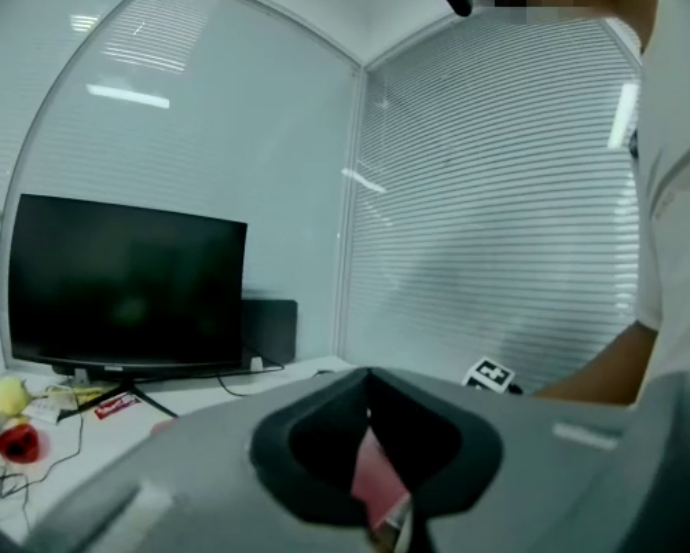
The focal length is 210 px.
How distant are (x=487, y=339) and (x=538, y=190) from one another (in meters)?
0.454

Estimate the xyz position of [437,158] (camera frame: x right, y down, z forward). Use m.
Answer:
(0.337, -0.431, 0.651)

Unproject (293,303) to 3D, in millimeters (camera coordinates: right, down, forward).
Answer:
(-197, 103, 783)

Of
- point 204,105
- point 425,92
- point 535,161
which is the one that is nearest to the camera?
point 535,161

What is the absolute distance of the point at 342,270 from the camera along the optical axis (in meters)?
0.969

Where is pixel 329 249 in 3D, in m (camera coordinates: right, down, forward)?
(-0.074, -0.125, 0.958)

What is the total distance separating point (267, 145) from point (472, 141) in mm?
779

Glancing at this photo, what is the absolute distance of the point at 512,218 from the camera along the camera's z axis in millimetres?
478

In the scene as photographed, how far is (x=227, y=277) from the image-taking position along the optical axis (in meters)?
0.502

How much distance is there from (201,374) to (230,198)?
0.615 m

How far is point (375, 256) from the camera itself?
0.852 metres

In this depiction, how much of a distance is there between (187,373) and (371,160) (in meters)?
1.126

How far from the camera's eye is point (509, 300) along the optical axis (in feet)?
1.572

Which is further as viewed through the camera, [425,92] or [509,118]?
[425,92]

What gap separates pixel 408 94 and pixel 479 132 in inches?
17.47

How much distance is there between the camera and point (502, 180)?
492 millimetres

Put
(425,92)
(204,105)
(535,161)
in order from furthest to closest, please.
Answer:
(425,92) > (204,105) > (535,161)

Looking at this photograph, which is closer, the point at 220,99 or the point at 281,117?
the point at 220,99

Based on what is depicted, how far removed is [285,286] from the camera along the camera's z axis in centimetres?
83.1

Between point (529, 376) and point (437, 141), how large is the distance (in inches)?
32.96

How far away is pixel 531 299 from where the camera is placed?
1.425 feet

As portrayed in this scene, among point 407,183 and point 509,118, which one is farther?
point 407,183

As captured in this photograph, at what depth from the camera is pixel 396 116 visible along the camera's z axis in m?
0.790
